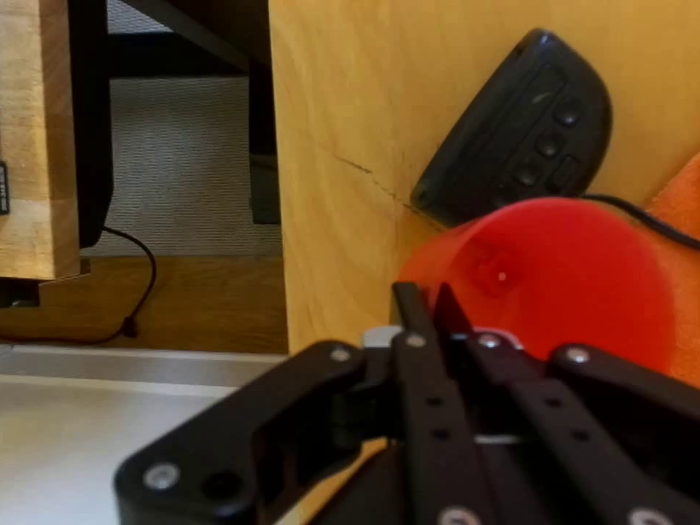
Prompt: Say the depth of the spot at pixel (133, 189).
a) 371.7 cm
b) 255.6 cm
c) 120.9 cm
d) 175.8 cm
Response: c

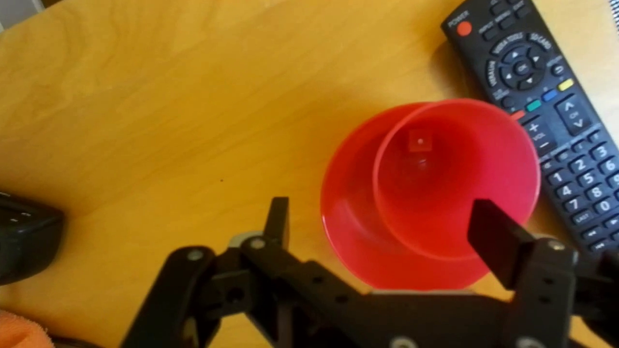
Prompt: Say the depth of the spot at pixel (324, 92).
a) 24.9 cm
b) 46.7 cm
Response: a

